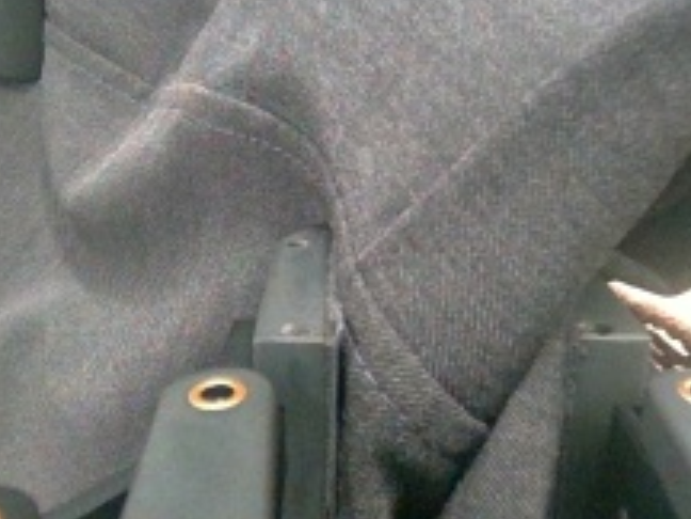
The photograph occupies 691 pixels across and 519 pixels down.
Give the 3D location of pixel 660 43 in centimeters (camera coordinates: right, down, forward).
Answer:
(3.3, -2.3, 7.2)

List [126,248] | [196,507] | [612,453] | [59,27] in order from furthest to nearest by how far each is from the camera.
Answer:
[59,27] > [126,248] > [612,453] > [196,507]

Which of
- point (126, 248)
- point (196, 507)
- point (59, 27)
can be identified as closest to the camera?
point (196, 507)

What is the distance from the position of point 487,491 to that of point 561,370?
1.6 centimetres

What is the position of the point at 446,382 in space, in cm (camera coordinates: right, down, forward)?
(1.2, 1.4, 8.1)

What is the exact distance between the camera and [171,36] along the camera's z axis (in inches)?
6.39

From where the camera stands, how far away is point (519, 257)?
0.078m

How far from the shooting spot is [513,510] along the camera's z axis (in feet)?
0.251

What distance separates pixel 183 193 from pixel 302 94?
0.040m

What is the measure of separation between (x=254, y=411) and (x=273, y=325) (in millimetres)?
14

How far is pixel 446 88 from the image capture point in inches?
3.31

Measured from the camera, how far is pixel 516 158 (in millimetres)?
78

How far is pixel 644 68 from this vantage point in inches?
2.88

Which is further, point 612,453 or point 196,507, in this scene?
point 612,453

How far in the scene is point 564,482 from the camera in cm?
7.7

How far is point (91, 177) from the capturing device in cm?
15.8

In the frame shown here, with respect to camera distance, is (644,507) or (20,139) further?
(20,139)

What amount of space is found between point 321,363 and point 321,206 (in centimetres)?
3.6

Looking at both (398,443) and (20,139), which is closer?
(398,443)

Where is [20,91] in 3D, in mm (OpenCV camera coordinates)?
(-83, -43, 178)

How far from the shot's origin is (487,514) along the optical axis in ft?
0.255

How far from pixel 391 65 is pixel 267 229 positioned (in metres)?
0.040
